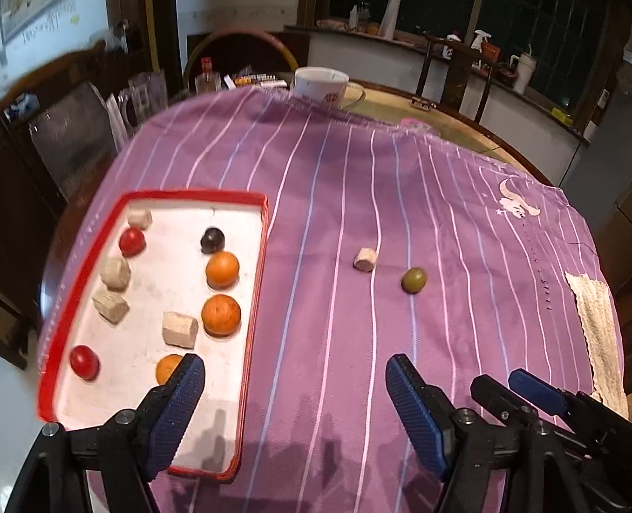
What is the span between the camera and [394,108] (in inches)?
25.83

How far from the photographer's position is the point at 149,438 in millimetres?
59

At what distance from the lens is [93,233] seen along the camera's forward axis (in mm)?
297

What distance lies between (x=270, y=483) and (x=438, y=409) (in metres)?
0.177

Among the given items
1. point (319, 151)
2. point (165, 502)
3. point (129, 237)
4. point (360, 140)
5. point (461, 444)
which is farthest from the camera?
point (360, 140)

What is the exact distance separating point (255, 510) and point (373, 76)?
5.718 ft

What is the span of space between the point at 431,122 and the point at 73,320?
812 millimetres

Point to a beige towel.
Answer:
(595, 331)

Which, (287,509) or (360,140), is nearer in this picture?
(287,509)

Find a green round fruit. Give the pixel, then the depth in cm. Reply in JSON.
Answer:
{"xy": [414, 280], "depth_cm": 29.3}

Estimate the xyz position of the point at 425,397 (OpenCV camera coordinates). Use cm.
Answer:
(3.8, 4.7, 8.4)

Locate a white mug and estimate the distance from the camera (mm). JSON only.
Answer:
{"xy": [320, 83], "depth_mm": 442}

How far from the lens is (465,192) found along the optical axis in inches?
17.73

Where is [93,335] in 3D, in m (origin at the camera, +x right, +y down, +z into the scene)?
(-0.228, 0.077, 0.219)

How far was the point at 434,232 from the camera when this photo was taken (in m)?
0.361

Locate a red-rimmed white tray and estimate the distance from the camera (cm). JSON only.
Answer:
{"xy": [148, 198], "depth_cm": 32.1}

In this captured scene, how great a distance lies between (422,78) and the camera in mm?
1176

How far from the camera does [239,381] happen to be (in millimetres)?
221

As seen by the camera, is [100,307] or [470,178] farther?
[470,178]

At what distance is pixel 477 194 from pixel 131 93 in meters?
0.686

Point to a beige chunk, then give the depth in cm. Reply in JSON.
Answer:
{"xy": [364, 259], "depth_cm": 29.9}

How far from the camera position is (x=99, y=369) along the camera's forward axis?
0.200 meters
